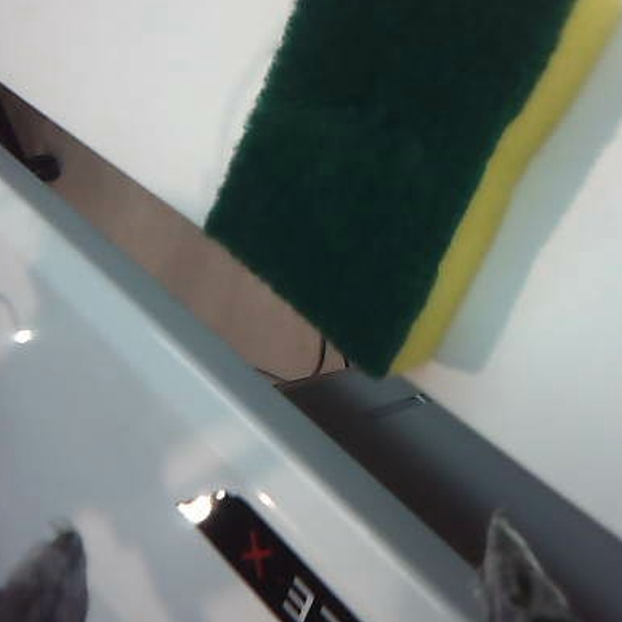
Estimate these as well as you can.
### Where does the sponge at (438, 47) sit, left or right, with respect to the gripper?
Right.

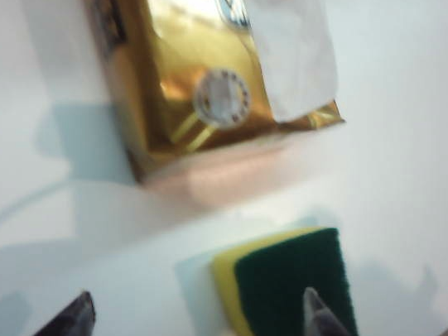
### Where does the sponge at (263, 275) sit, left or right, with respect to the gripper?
Right.

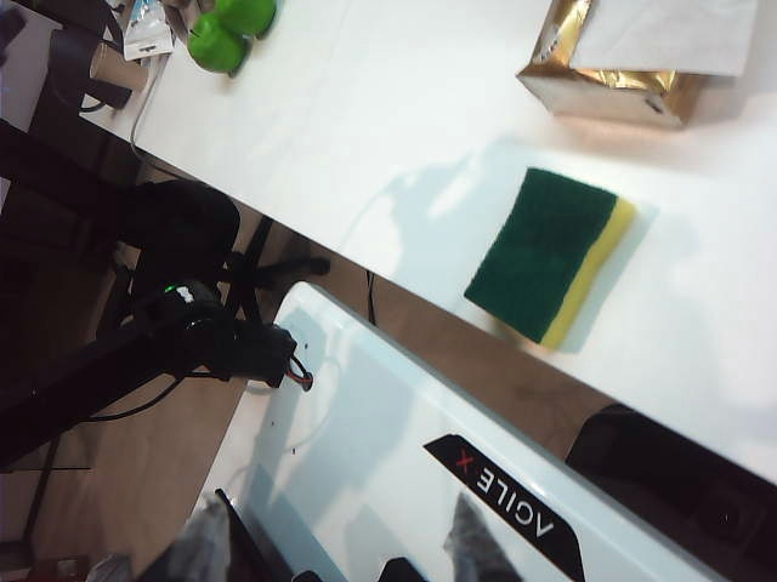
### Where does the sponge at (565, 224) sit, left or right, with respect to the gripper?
Right.

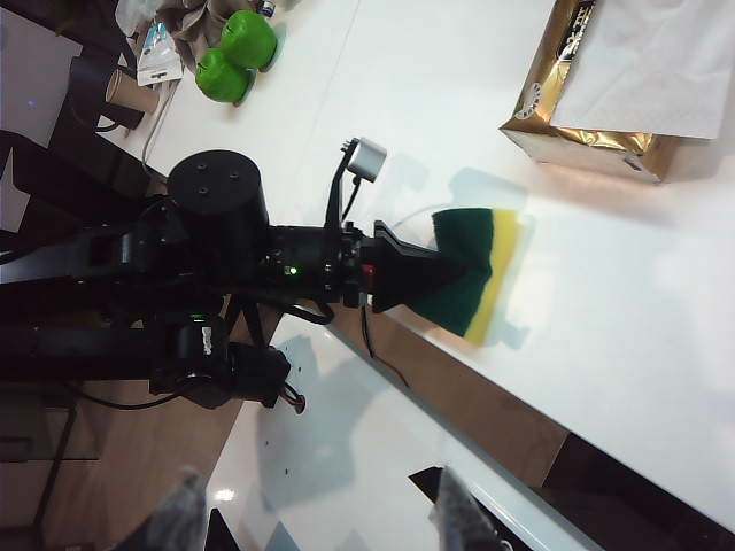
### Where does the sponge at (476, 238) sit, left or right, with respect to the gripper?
Right.

